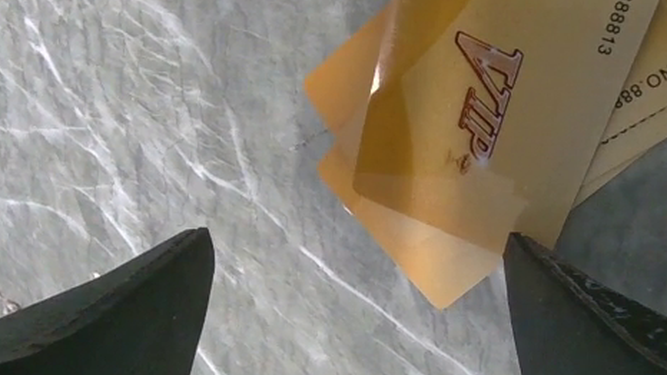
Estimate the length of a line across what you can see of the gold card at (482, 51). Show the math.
Real size ≈ 5.5 cm
Edges: (385, 26), (620, 87)
Apparent size = √((620 − 385)² + (87 − 26)²) = 243 px
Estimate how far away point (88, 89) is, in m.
0.220
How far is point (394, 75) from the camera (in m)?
0.151
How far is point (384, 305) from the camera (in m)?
0.182
